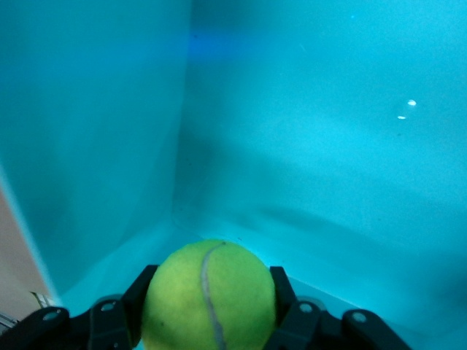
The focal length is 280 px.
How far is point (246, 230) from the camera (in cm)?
21.5
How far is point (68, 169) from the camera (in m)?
0.109
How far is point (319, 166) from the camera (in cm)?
16.4
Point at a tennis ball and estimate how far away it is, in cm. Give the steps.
Location: (211, 293)
Opposite edges: (147, 294), (274, 294)
Apparent size = 274 - 147 = 127 px
Real size ≈ 5.8 cm
Depth = focal length × real size / apparent size = 280 × 5.8 / 127 = 12.8 cm
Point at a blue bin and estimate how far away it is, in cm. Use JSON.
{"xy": [292, 130], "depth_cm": 15.8}
